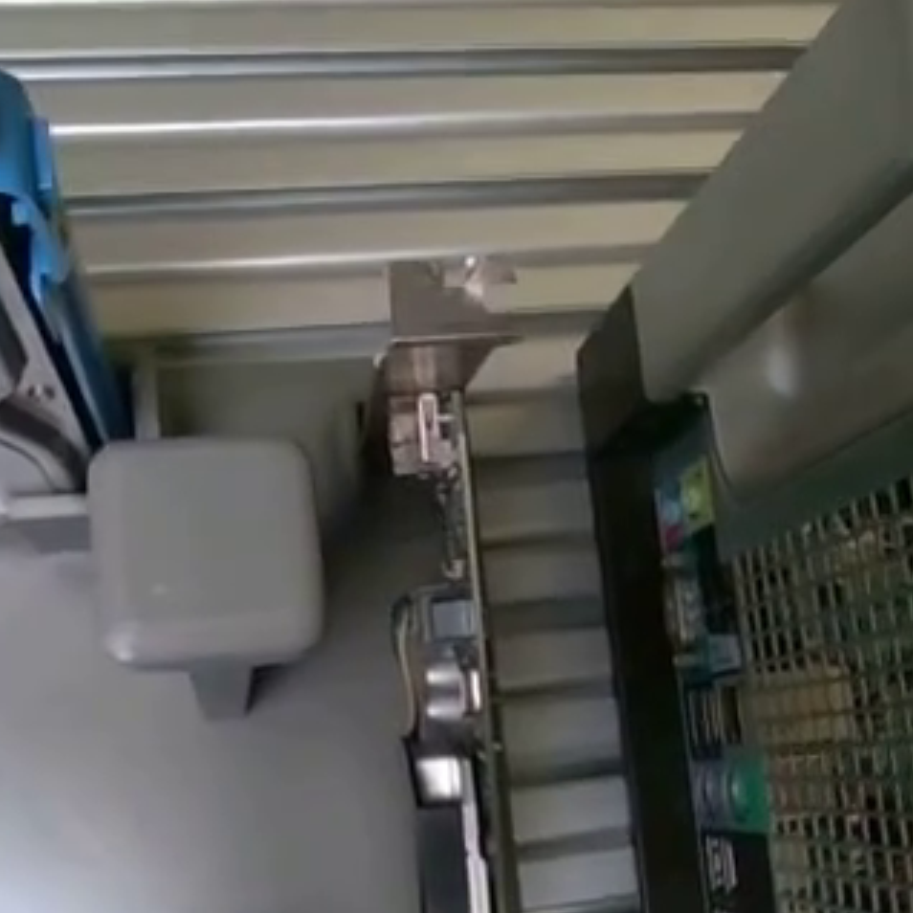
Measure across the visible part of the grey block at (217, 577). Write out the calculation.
True span ~ 2.9 cm
Edge pixels: (96, 584), (323, 572)
Span in pixels = sqrt((323 - 96)**2 + (584 - 572)**2) = 227 px
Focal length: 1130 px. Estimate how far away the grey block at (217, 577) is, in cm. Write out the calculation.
Depth = focal length * true span / span in pixels = 1130 * 2.9 / 227 = 14.4 cm
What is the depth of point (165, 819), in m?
0.271
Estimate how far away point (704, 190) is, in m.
0.212
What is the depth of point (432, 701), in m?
0.210
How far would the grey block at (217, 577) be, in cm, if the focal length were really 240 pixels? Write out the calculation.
Depth = focal length * true span / span in pixels = 240 * 2.9 / 227 = 3.1 cm
